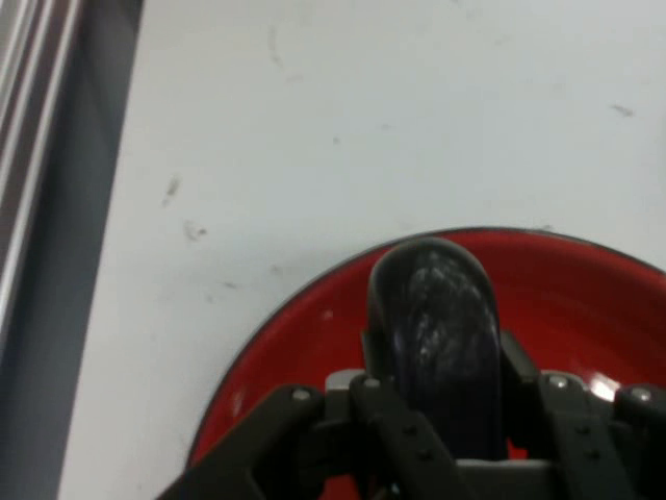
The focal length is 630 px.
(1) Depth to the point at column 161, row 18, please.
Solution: Roughly 45.3 cm
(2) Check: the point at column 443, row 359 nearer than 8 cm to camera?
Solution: No
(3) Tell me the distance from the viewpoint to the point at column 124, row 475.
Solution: Roughly 30.0 cm
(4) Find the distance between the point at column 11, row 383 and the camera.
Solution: Roughly 36.1 cm
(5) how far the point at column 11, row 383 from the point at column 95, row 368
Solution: Roughly 6.8 cm
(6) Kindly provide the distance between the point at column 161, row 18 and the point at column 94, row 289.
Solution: Roughly 21.3 cm
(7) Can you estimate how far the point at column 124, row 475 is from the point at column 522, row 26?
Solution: Roughly 32.6 cm
